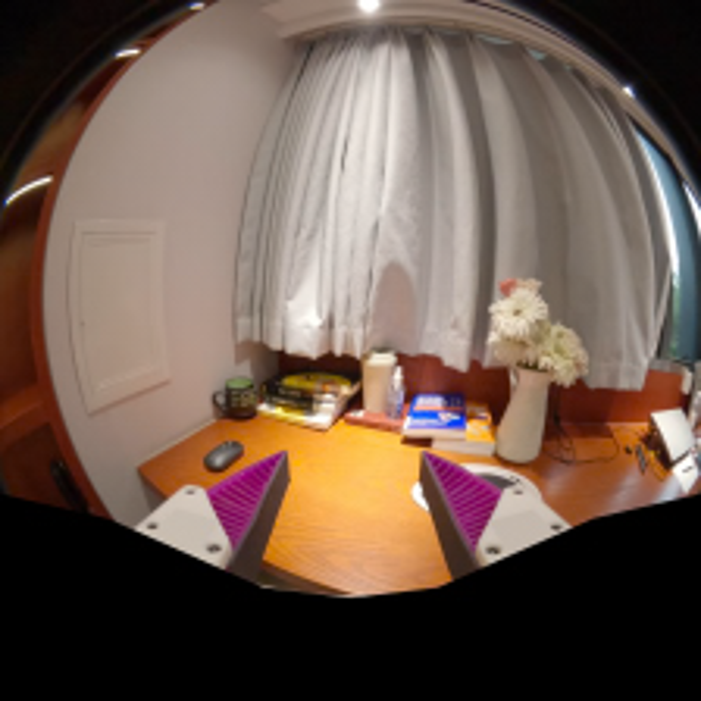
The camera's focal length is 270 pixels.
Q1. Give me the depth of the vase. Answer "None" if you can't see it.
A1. 49.1 cm

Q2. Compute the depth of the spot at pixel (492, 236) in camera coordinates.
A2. 57.1 cm

